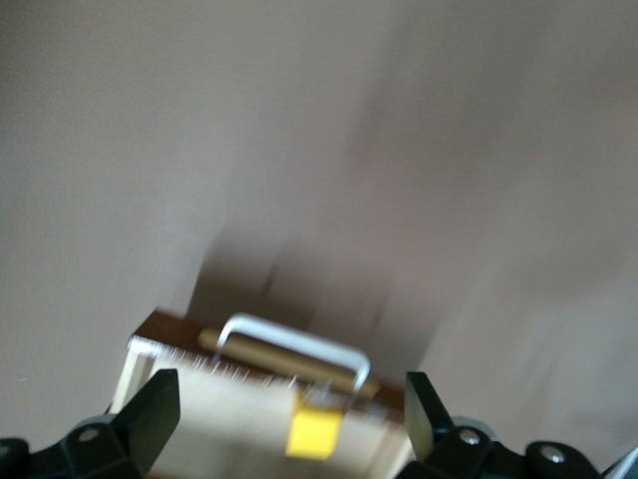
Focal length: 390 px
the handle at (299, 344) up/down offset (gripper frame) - down: 3 in
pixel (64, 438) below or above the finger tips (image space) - below
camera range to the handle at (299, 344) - 17 in
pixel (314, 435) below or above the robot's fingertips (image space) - below
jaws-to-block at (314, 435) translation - right: 0 in, down: 7 in, forward: 10 in
